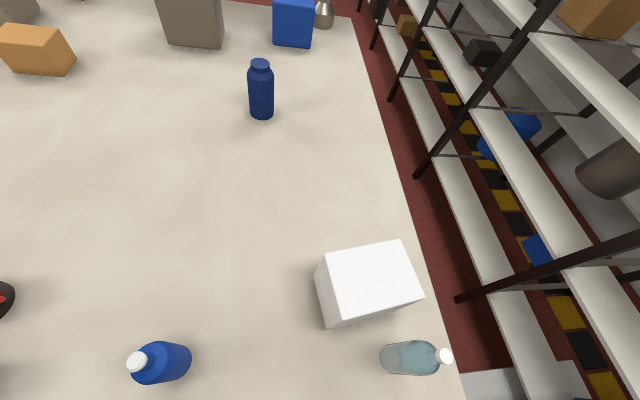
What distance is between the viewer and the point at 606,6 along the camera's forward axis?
1130mm

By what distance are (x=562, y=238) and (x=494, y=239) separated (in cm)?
49.0

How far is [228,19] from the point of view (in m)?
1.54

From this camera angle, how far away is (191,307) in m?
0.71

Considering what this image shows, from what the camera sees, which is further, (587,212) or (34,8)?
(587,212)

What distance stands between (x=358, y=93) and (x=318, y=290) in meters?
1.04

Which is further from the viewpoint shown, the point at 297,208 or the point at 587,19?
the point at 587,19

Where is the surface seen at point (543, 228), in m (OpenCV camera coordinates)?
(0.989, 0.126, 1.148)

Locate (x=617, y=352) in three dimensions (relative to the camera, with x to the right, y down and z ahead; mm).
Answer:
(1034, 530, 901)

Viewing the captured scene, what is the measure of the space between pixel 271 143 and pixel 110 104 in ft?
2.18

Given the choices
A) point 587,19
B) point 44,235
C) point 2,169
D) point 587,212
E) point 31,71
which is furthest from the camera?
point 587,212

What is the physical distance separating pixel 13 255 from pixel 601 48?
373.4cm

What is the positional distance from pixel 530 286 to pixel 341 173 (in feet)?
4.40

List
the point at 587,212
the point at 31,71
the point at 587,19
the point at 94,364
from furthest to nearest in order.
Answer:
the point at 587,212 → the point at 587,19 → the point at 31,71 → the point at 94,364

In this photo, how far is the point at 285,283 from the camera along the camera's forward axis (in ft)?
2.58

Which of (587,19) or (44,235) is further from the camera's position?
(587,19)

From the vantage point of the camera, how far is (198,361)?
653 mm

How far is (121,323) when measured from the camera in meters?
0.67

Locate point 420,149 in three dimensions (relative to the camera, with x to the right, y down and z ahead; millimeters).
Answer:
(918, -461, 2367)

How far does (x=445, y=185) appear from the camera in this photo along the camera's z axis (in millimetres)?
1795

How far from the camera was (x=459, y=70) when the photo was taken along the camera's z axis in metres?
1.78

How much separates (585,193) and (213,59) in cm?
304.2

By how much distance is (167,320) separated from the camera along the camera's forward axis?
2.259 ft
